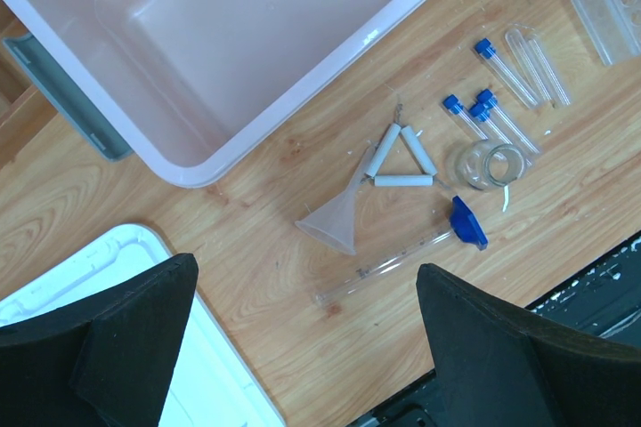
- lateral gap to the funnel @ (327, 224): right: 1.7 cm
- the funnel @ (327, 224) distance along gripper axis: 13.6 cm
